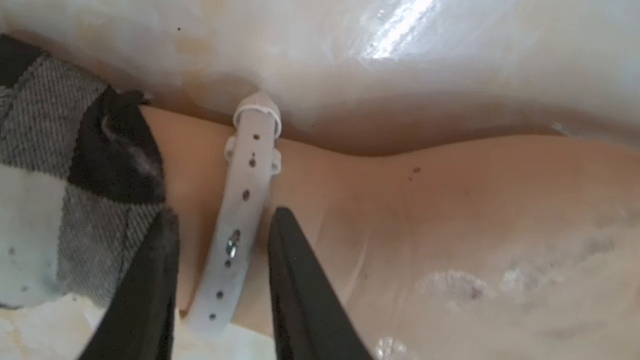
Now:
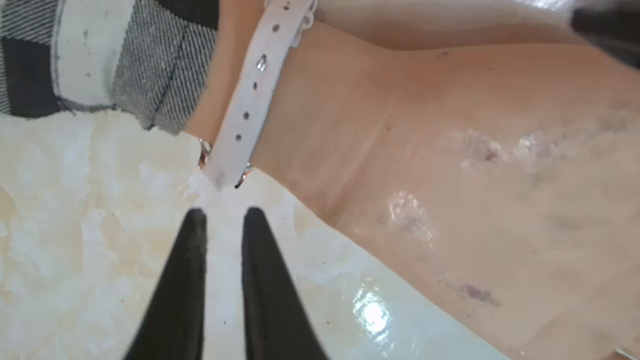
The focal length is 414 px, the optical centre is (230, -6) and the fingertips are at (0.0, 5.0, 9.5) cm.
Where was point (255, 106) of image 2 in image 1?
[229, 284]
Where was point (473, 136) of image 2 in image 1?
[456, 277]
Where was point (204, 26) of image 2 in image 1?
[149, 203]
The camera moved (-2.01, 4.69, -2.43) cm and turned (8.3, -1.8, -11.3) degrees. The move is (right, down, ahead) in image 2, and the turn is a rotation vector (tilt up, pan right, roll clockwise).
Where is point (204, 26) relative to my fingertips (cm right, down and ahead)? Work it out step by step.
Same point in image 1: (149, 203)
Lens distortion: small
With the camera's turn undone = (149, 203) rotated by (-8.3, 1.8, 11.3) degrees = (107, 261)
Shift in y = 261 - 26 = 235 px
Pixels from centre = 261 - (-6) = 267 px
Depth = (focal length * move down - pixels from centre * move ahead) / shift = (414 * 4.69 - 267 * (-2.43)) / 235 = (1941.66 - (-648.81)) / 235 = 2590.47 / 235 = 11.0 cm
Right of the camera = (x - centre x) * depth / focal length = (204 - 230) * 11.0 / 414 = -0.7 cm
Down from the camera = (y - centre y) * depth / focal length = (26 - (-6)) * 11.0 / 414 = 0.9 cm
From the fingertips = (right, down, depth) - fingertips = (-0.7, 0.9, 11.0) - (0.0, 5.0, 9.5) = (-0.7, -4.1, 1.5) cm
Between the fingers? no
